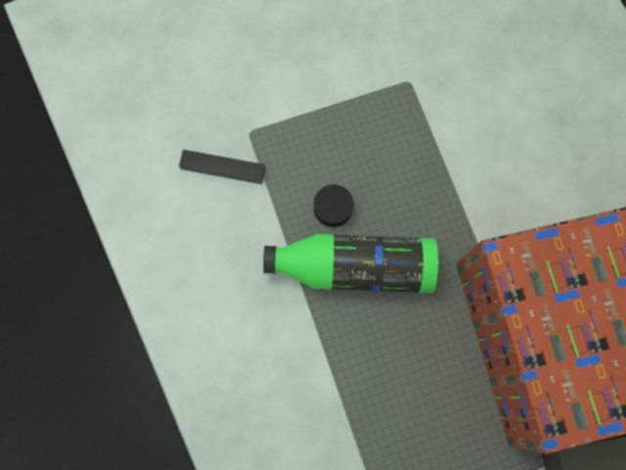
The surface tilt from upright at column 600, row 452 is 90 deg.
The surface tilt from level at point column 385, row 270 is 26 deg.
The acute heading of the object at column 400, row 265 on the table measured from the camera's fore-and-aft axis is 87 deg.
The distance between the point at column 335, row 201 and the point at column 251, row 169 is 0.102 m.
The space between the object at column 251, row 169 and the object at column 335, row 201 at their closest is 0.063 m.
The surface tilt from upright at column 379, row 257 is 87 deg.
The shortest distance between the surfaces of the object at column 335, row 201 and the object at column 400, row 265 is 0.017 m.
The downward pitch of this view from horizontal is 76 deg.
